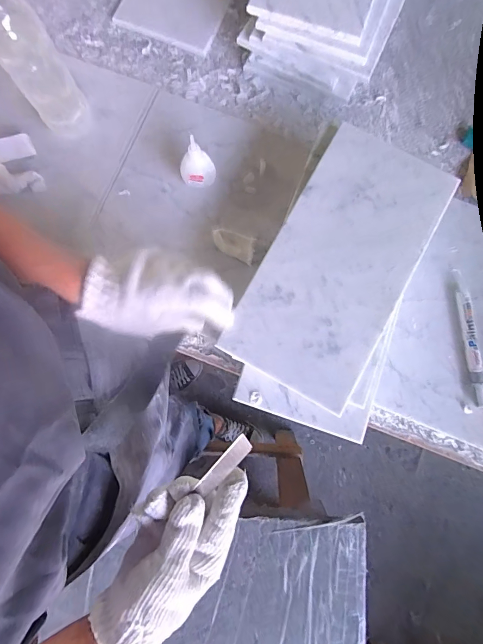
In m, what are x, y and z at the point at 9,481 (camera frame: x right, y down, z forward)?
(-0.110, 0.075, 0.170)

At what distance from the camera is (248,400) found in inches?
16.12

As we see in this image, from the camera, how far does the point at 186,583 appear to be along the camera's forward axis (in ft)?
0.916

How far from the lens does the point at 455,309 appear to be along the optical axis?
485 mm

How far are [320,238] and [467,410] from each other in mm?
292

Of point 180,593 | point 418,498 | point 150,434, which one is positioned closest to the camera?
point 180,593

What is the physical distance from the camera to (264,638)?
584mm

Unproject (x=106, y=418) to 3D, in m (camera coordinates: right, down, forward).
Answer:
(-0.118, 0.084, 0.315)

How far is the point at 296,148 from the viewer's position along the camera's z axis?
498 mm

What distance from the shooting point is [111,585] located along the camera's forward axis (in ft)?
0.939

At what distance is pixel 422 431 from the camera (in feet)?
1.570

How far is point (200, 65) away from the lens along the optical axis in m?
0.525

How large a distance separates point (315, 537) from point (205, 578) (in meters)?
0.373

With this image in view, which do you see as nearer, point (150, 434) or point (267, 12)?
point (150, 434)

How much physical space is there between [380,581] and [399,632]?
0.228 m

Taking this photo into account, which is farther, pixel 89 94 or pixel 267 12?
pixel 89 94

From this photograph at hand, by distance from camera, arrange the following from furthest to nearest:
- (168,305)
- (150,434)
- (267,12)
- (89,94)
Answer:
(89,94) → (267,12) → (150,434) → (168,305)

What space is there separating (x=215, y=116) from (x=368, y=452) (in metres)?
1.089

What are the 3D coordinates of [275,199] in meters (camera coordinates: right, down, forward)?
(0.047, -0.169, 0.491)

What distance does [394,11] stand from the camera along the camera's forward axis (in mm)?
475

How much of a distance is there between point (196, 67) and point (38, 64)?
0.223 meters

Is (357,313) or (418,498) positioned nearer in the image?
(357,313)

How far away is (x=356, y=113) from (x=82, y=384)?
0.519 meters
